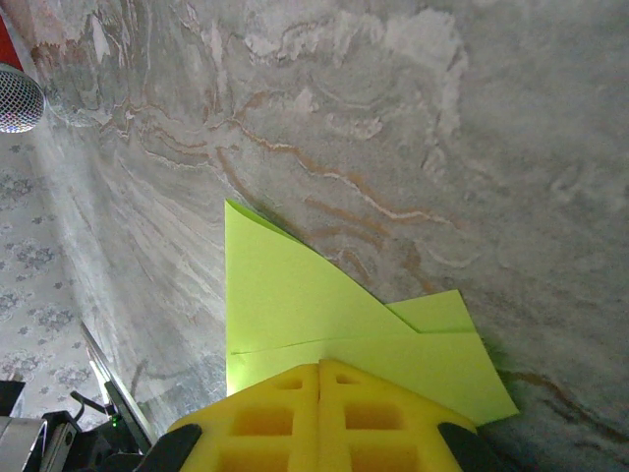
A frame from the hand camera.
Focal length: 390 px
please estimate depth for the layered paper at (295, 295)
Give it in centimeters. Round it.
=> 9 cm, roughly.
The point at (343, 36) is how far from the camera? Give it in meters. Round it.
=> Roughly 0.06 m from the viewpoint.
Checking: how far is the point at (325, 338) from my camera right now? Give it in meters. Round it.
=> Around 0.09 m.
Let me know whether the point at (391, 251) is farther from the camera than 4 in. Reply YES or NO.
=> NO
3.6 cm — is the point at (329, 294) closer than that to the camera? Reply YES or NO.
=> NO
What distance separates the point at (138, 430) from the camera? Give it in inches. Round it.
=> 17 in.
